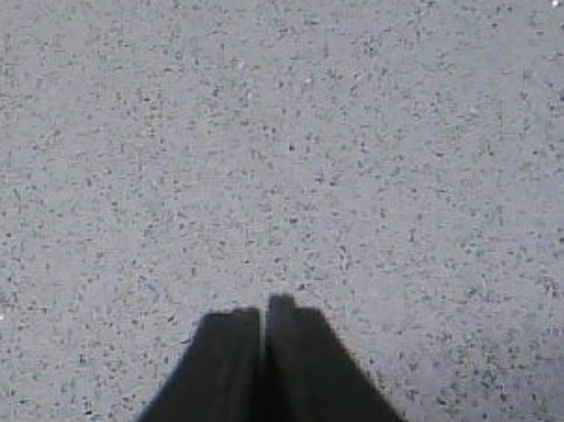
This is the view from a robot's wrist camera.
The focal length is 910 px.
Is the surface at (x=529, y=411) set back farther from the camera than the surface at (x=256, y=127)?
no
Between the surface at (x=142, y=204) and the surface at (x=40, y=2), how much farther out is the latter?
2.7 inches
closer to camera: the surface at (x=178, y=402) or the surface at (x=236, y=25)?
the surface at (x=178, y=402)
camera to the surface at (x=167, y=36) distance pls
17.7 inches
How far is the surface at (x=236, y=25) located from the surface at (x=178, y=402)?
14.4 inches
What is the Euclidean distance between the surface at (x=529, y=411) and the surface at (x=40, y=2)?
12.6 inches
